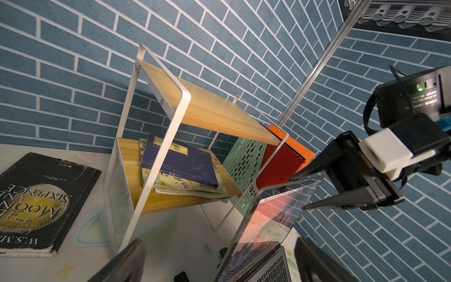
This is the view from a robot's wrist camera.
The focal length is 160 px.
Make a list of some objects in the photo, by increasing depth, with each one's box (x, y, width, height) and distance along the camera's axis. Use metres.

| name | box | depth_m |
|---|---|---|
| two-tier wooden shelf rack | [103, 44, 185, 213] | 0.173 |
| silver laptop | [213, 179, 107, 103] | 0.273 |
| dark purple notebook | [141, 134, 77, 53] | 0.396 |
| green perforated plastic basket | [223, 138, 44, 78] | 0.625 |

